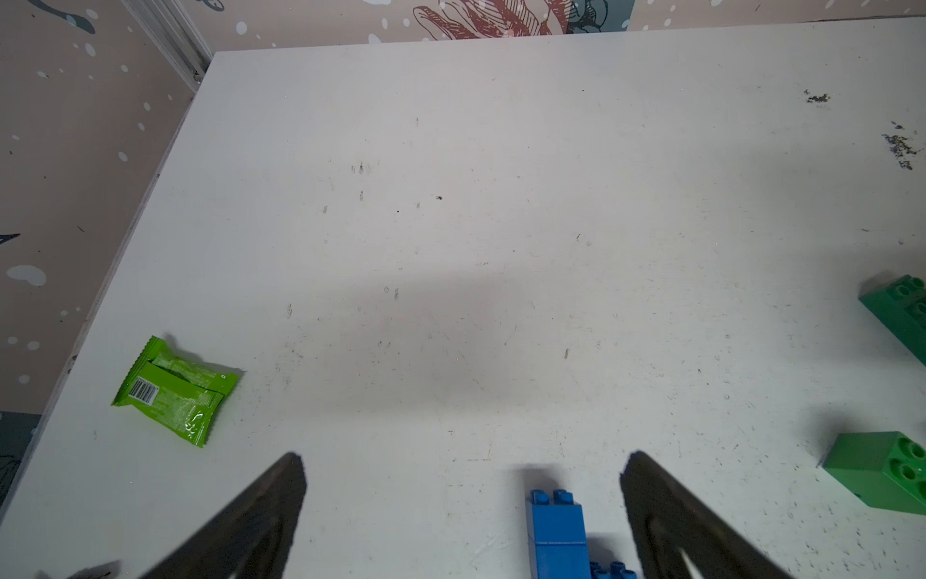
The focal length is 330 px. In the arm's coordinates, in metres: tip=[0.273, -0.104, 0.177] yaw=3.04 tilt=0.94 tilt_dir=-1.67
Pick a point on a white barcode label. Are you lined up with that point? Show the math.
White barcode label: at (142, 391)
Spot straight below the gripper: (462, 461)
Offset right in the picture ≈ -0.253 m
Offset up in the picture ≈ 0.048 m
Picture right, in the arm's axes = (cos(yaw), sin(yaw)) = (cos(3.04), sin(3.04)) = (-0.995, 0.101)
Picture up, in the arm's axes = (-sin(yaw), cos(yaw)) = (-0.101, -0.995)
Move = offset right * picture right + offset up * picture up = -0.253 * (-0.995, 0.101) + 0.048 * (-0.101, -0.995) = (0.247, -0.073) m
New position = tip + move = (0.273, -0.104) + (0.247, -0.073) = (0.520, -0.177) m
Length of the move = sqrt(0.247^2 + (-0.073)^2) = 0.258 m
Lined up (within 0.02 m)? 0.258 >= 0.02, so no
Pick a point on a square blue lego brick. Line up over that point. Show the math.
Square blue lego brick: at (554, 517)
Spot straight below the gripper: (462, 461)
Offset right in the picture ≈ 0.057 m
Offset up in the picture ≈ -0.029 m
Picture right, in the arm's axes = (cos(yaw), sin(yaw)) = (cos(3.04), sin(3.04)) = (-0.995, 0.101)
Picture up, in the arm's axes = (-sin(yaw), cos(yaw)) = (-0.101, -0.995)
Move = offset right * picture right + offset up * picture up = 0.057 * (-0.995, 0.101) + (-0.029) * (-0.101, -0.995) = (-0.054, 0.035) m
New position = tip + move = (0.273, -0.104) + (-0.054, 0.035) = (0.219, -0.069) m
Length of the move = sqrt((-0.054)^2 + 0.035^2) = 0.064 m
Lined up before moving (within 0.02 m)? 0.064 >= 0.02, so no
